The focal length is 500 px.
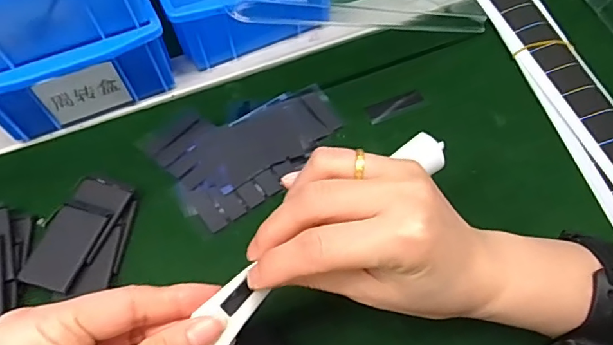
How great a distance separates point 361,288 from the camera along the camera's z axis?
23.2 centimetres

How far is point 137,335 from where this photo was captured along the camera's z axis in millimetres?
234

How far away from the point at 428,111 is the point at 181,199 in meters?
0.198

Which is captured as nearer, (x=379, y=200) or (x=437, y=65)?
(x=379, y=200)

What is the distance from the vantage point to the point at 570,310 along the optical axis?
240 millimetres

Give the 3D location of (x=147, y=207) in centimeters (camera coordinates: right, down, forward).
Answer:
(-10.8, 2.5, 36.2)

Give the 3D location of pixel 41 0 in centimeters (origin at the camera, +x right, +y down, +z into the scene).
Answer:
(-15.6, -10.2, 32.4)

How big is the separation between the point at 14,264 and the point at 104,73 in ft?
0.463

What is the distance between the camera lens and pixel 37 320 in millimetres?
200

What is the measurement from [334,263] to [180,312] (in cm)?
7.5

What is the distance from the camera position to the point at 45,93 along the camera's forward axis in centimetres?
37.5

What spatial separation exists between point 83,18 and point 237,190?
0.145m

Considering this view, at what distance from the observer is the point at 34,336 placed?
19.5cm

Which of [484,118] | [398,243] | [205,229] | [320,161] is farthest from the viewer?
[484,118]

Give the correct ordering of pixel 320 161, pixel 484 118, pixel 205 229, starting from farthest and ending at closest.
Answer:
pixel 484 118, pixel 205 229, pixel 320 161

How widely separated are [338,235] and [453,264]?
57mm

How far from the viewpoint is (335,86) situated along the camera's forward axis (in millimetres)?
416

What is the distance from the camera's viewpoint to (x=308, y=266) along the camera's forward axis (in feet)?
0.686

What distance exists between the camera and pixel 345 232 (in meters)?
0.209

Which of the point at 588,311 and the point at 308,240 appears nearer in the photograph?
the point at 308,240

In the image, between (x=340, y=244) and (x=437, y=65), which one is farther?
(x=437, y=65)

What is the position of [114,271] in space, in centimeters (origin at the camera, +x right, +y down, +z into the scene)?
(-12.2, 6.4, 33.6)

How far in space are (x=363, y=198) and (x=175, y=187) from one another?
19.5 centimetres
